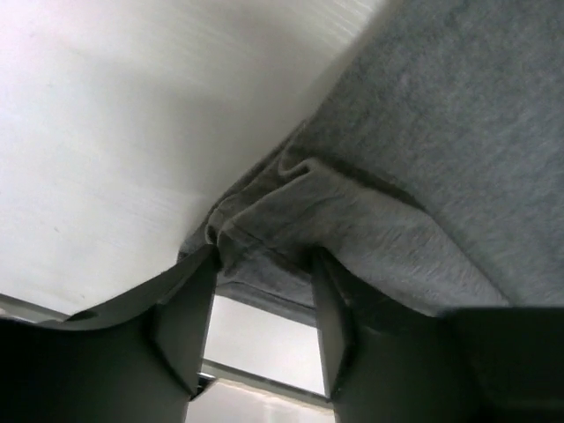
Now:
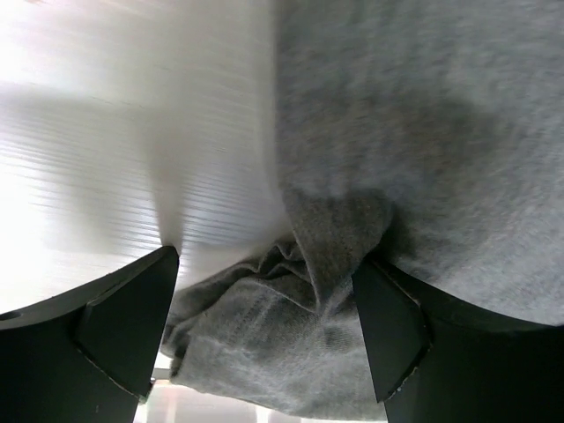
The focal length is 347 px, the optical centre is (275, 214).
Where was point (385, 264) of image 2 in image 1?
on the gripper
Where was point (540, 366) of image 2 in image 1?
on the gripper
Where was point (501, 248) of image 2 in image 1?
out of view
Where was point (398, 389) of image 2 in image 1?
on the gripper
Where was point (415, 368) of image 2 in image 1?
on the gripper
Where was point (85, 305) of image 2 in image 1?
on the gripper
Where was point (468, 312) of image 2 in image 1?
on the gripper
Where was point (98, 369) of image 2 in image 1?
on the gripper
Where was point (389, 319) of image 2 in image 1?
on the gripper
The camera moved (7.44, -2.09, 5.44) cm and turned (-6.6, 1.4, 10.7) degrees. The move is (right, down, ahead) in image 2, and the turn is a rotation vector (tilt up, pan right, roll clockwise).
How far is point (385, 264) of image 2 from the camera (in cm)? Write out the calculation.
Match in image 1: it moves with the camera, so can't triangulate
Depth by eye: about 11.6 cm
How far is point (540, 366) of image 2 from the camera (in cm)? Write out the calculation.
Match in image 1: it moves with the camera, so can't triangulate
Depth by eye: about 4.6 cm
